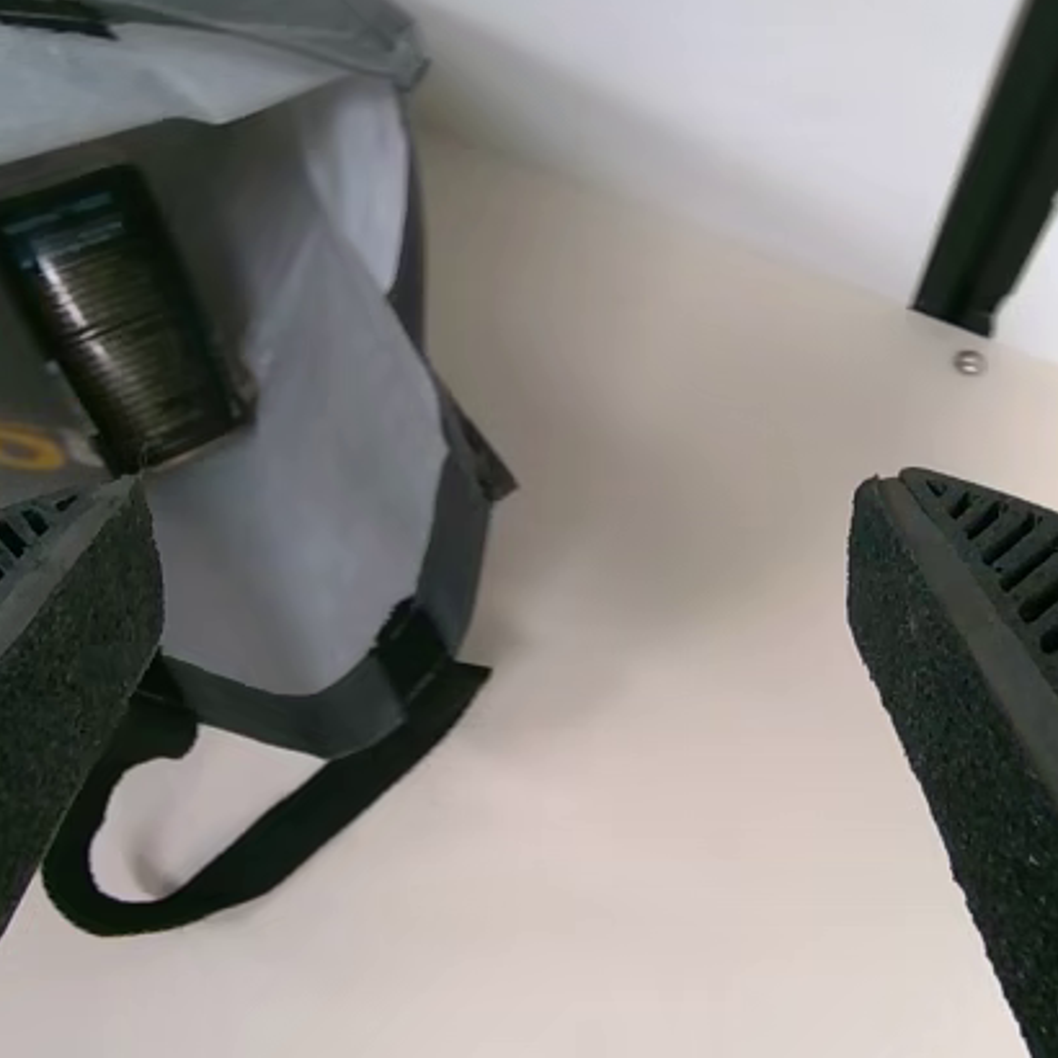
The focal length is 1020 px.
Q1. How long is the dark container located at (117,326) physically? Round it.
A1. 0.12 m.

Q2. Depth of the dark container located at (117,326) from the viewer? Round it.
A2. 0.39 m.

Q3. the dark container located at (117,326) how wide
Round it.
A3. 0.06 m.

